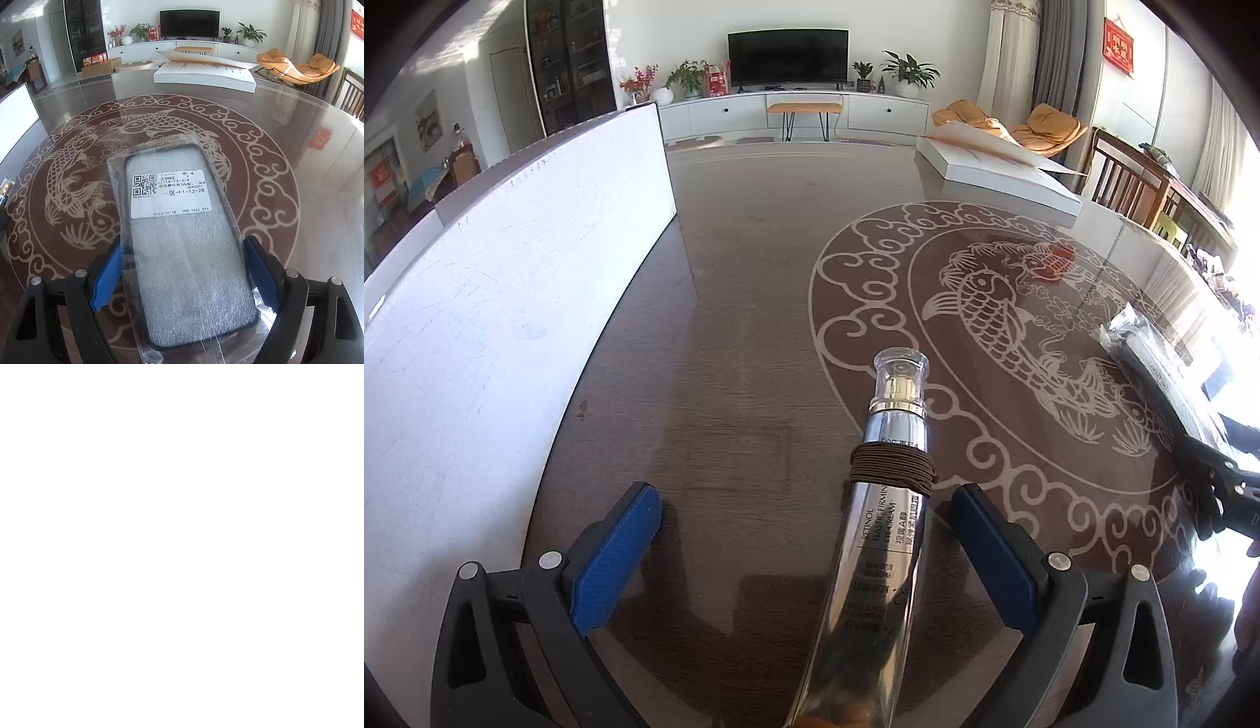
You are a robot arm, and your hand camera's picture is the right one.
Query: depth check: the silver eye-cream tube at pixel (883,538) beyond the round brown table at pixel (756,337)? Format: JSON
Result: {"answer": false}
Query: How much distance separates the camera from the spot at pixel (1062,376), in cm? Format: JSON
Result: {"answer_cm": 14.6}
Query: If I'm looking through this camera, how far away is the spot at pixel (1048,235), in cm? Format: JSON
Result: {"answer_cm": 24.7}
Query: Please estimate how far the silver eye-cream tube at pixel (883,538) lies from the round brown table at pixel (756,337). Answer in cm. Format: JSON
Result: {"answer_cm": 10.7}
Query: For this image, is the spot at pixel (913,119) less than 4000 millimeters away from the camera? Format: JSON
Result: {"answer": true}
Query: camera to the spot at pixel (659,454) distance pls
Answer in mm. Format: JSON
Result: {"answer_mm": 123}
